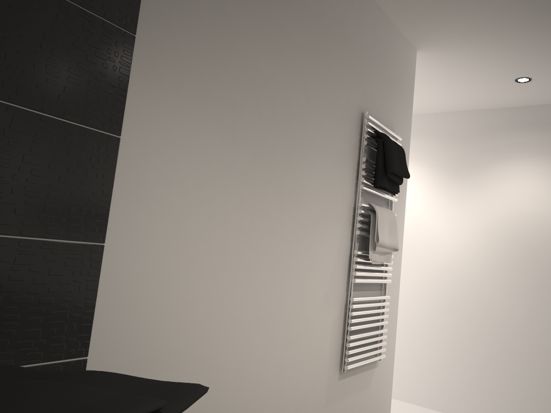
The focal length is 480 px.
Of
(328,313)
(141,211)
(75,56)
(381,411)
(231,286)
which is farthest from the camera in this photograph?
(381,411)

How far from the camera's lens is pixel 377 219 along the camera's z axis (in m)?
2.42

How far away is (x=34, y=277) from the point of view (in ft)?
3.49

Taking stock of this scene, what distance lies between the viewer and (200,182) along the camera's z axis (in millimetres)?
1494

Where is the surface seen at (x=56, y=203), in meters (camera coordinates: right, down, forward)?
(-0.51, 0.03, 1.11)

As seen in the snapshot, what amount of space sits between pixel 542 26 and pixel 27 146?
268 centimetres

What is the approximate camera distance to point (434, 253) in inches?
162

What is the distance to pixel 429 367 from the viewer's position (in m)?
3.98

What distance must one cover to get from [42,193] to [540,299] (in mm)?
3670

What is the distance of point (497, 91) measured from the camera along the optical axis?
11.9 ft

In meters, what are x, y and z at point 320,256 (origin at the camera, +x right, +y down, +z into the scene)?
(0.20, 0.29, 2.12)

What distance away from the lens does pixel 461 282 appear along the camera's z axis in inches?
155

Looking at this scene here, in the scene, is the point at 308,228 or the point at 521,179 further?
the point at 521,179

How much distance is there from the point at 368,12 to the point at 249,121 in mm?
1193

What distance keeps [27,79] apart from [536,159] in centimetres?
377

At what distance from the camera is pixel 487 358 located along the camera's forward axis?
12.3 ft

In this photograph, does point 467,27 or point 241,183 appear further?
point 467,27

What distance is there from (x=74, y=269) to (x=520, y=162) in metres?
3.67

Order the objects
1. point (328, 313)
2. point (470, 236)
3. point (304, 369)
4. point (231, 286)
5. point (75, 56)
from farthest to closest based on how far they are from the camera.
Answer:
point (470, 236) → point (328, 313) → point (304, 369) → point (231, 286) → point (75, 56)

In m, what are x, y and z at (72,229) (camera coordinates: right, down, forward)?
(-0.48, 0.09, 1.14)

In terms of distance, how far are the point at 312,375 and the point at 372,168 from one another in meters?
1.11

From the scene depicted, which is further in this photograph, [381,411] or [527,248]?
[527,248]

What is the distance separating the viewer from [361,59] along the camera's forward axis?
2.43 m
